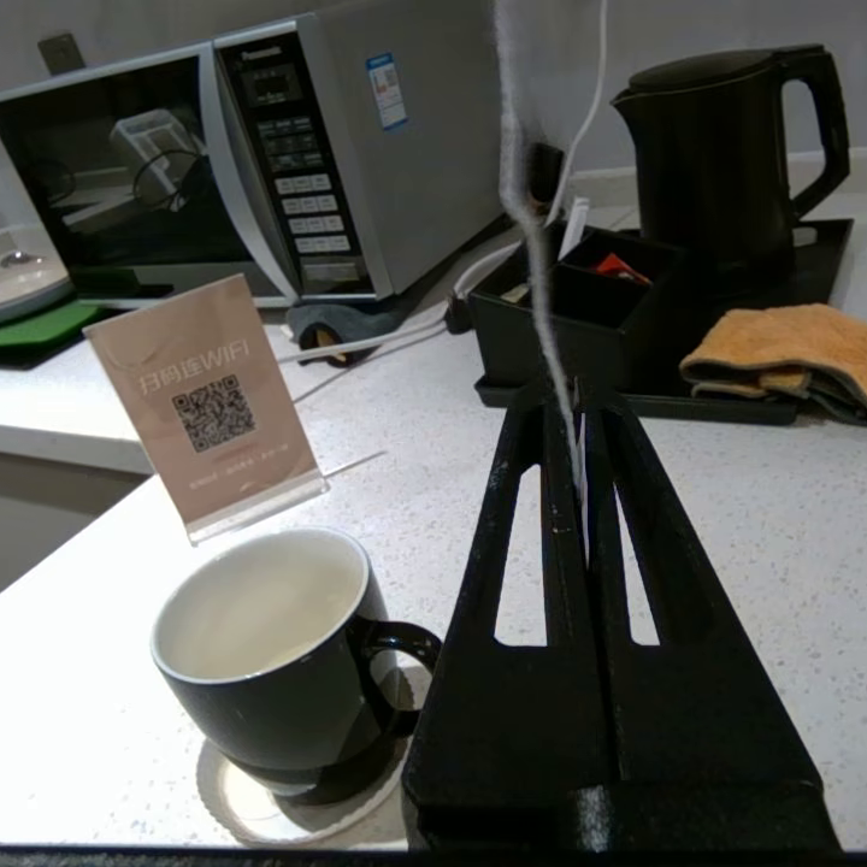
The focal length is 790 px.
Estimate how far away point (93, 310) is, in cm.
99.4
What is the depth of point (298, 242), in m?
0.778
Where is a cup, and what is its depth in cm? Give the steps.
Position in the image: (272, 633)
Edges: (214, 557), (386, 765)
Apparent size = √((386 − 214)² + (765 − 557)²) = 270 px
Real size ≈ 11.9 cm
Depth = focal length × real size ÷ apparent size = 790 × 11.9 ÷ 270 = 34.8 cm
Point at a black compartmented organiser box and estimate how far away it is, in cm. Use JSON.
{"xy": [630, 326], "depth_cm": 54.0}
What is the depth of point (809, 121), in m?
0.864
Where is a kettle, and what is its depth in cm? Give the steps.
Position in the image: (700, 106)
Edges: (719, 53), (756, 273)
Apparent size = √((756 − 719)² + (273 − 53)²) = 223 px
Real size ≈ 17.9 cm
Depth = focal length × real size ÷ apparent size = 790 × 17.9 ÷ 223 = 63.4 cm
